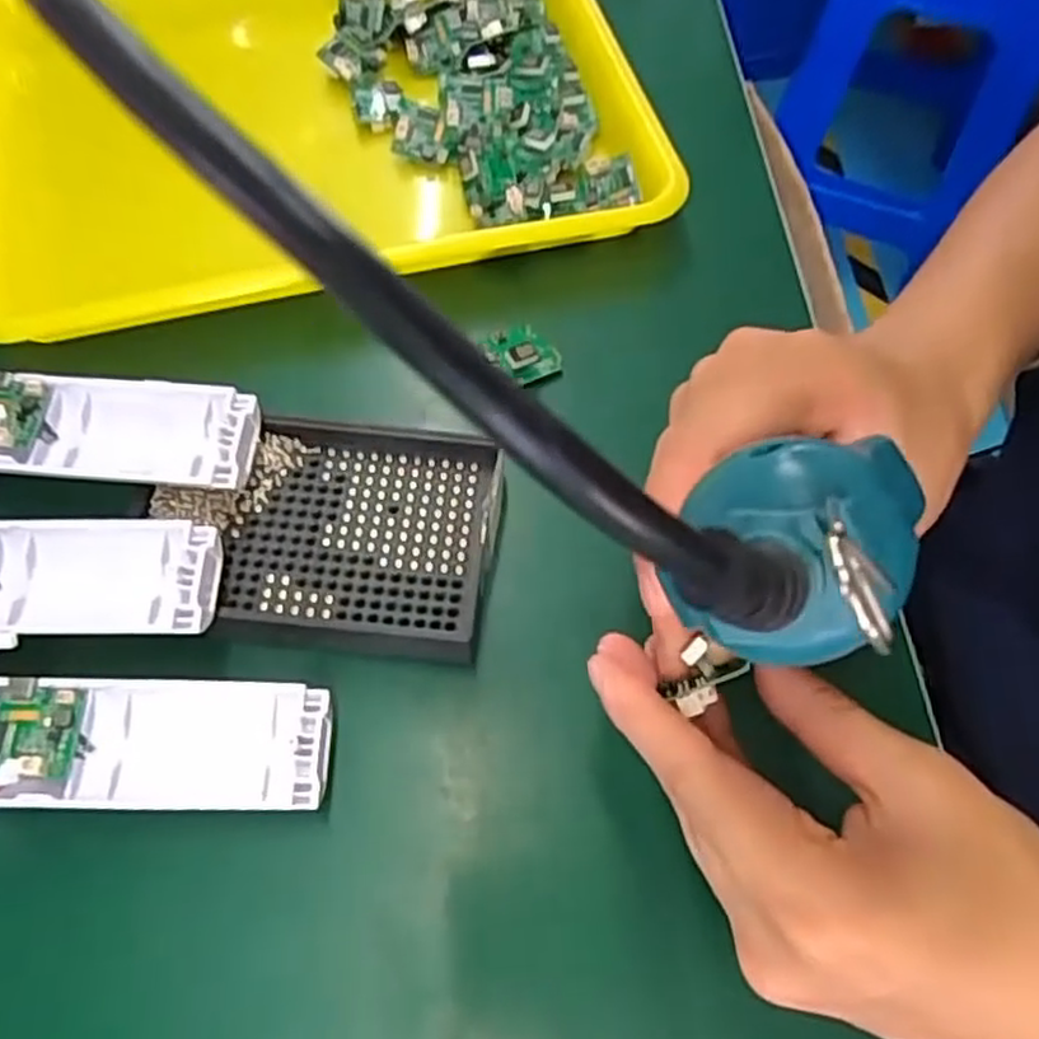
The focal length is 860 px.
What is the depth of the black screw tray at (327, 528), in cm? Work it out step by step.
Edge pixels: (148, 507), (497, 554)
Real size ≈ 13.9 cm
Size in the image = √((497 − 148)² + (554 − 507)²) = 352 px
Distance = focal length × real size ÷ size in the image = 860 × 13.9 ÷ 352 = 34.0 cm
